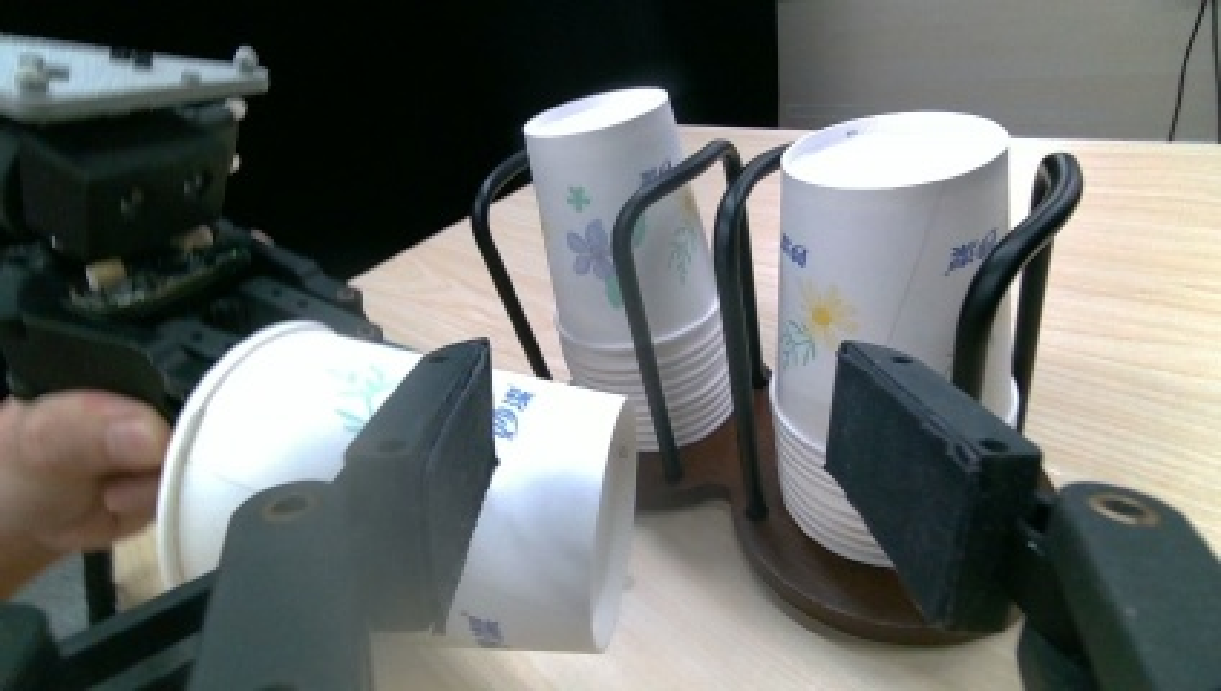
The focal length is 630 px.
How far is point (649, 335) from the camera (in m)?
0.21
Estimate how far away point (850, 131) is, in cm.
18.0
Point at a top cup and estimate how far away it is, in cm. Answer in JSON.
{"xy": [603, 145], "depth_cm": 20.1}
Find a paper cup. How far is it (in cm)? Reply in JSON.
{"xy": [897, 179], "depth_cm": 14.3}
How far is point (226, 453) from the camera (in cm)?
11.6
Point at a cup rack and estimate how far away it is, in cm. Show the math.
Location: (842, 594)
Edge pixels: (656, 178), (830, 626)
Apparent size = √((830 − 656)² + (626 − 178)²) = 481 px
Actual size ≈ 15.1 cm
Distance from the camera = focal length × actual size / apparent size = 630 × 15.1 / 481 = 19.8 cm
